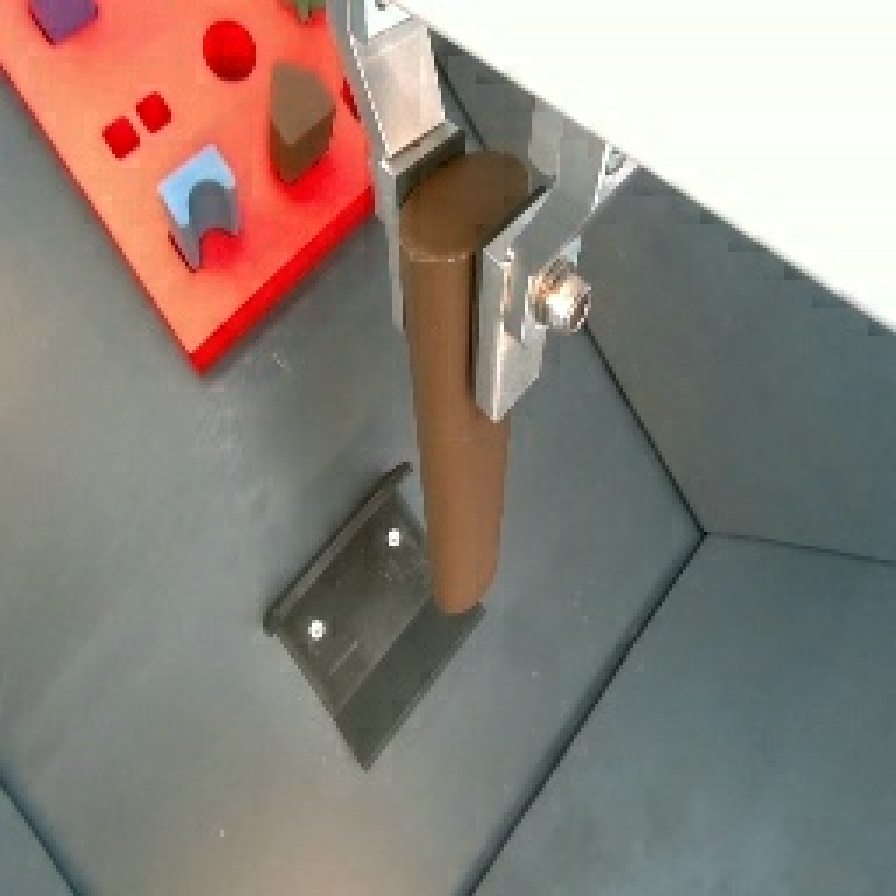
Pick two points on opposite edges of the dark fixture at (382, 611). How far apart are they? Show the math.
Actual size ≈ 11.2 cm
Endpoints: (315, 553), (442, 664)
Size in pixels = sqrt((442 - 315)^2 + (664 - 553)^2) = 169 px
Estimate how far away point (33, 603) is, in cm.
35.5
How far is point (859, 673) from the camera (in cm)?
38.6
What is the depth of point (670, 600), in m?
0.482
